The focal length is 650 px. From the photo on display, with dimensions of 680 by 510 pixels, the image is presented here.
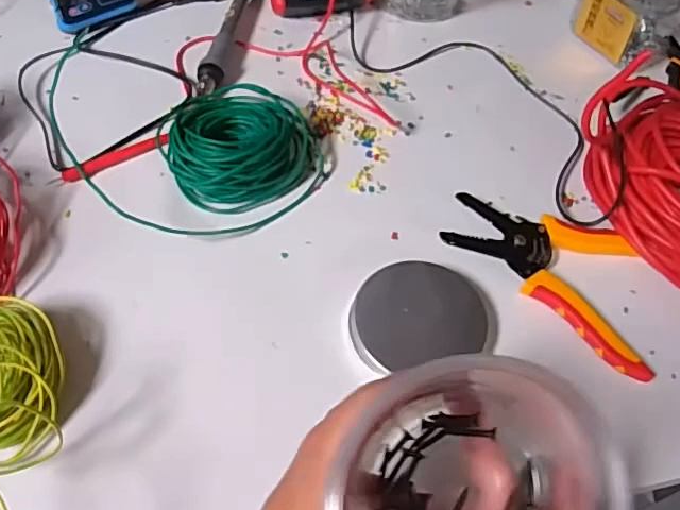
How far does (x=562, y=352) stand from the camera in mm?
384

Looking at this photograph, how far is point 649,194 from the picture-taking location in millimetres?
421

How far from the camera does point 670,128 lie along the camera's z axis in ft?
1.477

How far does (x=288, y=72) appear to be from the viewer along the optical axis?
20.39 inches

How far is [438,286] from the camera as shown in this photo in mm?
402

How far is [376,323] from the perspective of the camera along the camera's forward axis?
388 mm

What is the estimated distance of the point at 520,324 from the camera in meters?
0.392
